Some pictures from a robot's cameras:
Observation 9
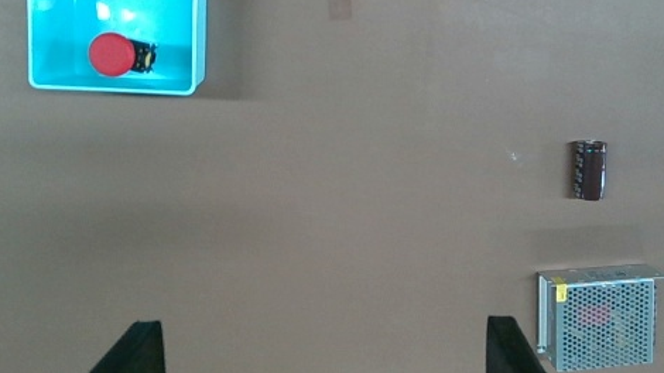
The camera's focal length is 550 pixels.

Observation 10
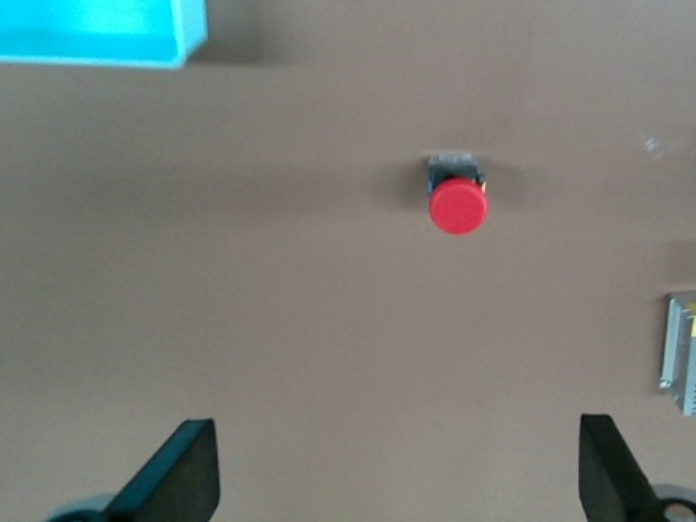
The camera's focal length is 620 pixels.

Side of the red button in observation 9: left.
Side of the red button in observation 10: right.
